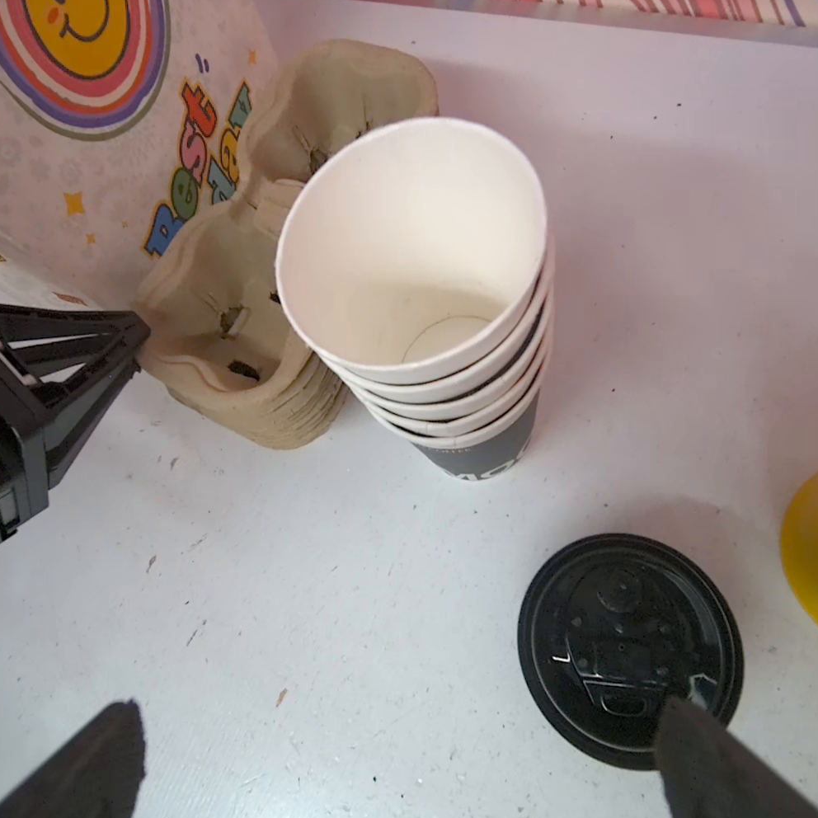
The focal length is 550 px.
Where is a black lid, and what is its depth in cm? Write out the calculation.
Location: (626, 621)
Edge pixels: (537, 703), (716, 590)
Span in pixels = √((716 − 537)² + (703 − 590)²) = 212 px
Actual span ≈ 9.2 cm
Distance from the camera = focal length × actual span ÷ span in pixels = 550 × 9.2 ÷ 212 = 23.9 cm
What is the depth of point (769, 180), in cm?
34.7
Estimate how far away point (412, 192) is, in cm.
21.0
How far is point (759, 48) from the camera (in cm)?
38.1
